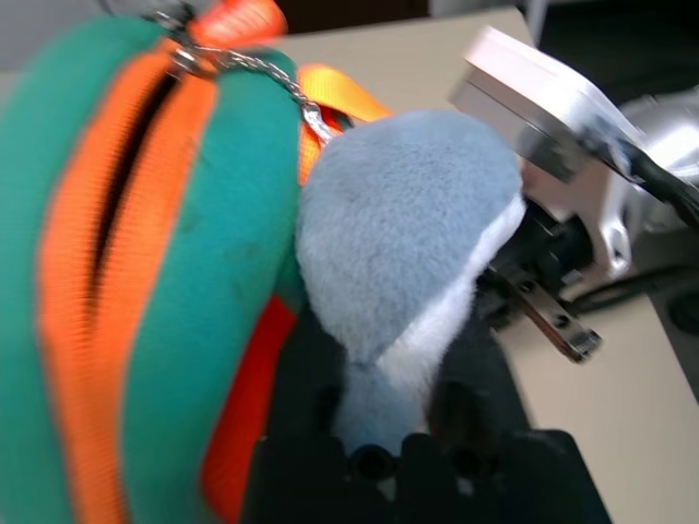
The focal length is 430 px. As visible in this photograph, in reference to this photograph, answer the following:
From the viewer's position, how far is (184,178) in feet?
0.362

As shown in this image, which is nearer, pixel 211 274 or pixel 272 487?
pixel 272 487

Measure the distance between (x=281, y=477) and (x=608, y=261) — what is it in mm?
176

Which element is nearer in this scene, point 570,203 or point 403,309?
point 403,309

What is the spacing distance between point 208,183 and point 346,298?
4.7 cm

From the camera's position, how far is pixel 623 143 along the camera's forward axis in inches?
5.46

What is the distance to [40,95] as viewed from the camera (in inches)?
4.58

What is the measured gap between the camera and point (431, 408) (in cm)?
9.3

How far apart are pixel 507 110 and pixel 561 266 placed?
7.9 centimetres

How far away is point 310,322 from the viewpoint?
9.9 cm

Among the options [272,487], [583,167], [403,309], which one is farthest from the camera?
[583,167]

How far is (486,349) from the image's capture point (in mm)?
92

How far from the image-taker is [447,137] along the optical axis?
10.8cm

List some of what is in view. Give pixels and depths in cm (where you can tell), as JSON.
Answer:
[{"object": "orange zip", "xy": [121, 186]}, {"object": "plush ball", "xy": [404, 229], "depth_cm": 9.7}]

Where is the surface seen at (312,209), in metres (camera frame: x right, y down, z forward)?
(-0.009, -0.014, 0.110)

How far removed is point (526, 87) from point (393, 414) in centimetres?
11.2

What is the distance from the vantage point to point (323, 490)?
0.060 m

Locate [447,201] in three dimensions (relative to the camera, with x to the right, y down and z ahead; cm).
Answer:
(2.2, -1.5, 10.0)
